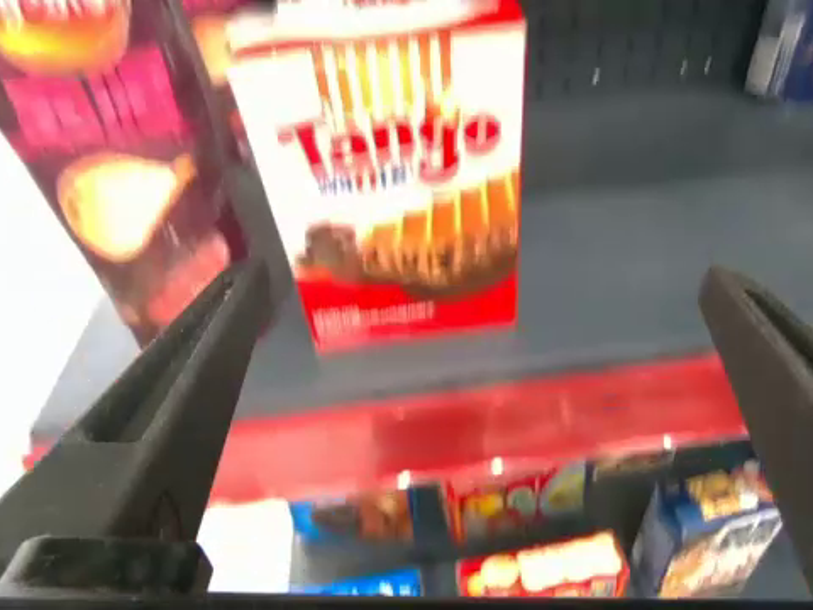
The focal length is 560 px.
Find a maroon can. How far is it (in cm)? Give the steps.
Location: (85, 153)
Endpoints: (34, 177), (196, 71)
Apparent span = √((196 − 34)² + (177 − 71)²) = 194 px
Physical span ≈ 6.8 cm
Depth = focal length × physical span ÷ apparent span = 560 × 6.8 ÷ 194 = 19.6 cm
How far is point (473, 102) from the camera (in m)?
0.187
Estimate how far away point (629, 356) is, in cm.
24.6
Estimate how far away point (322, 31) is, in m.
0.173
